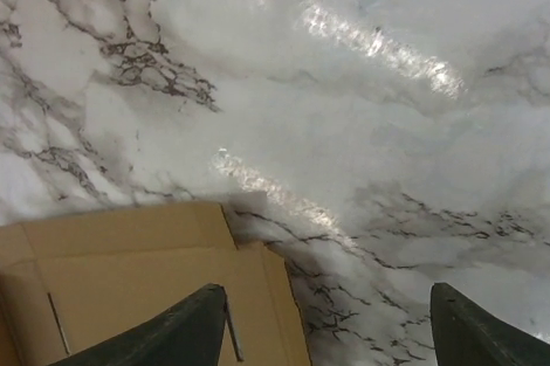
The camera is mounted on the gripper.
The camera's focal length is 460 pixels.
If the end effector travels 43 millimetres straight along where it's pointed, does it stop short of the thin brown cardboard paper box at (75,281)?

Yes.

is the thin brown cardboard paper box at (75,281) on the gripper's right side

No.

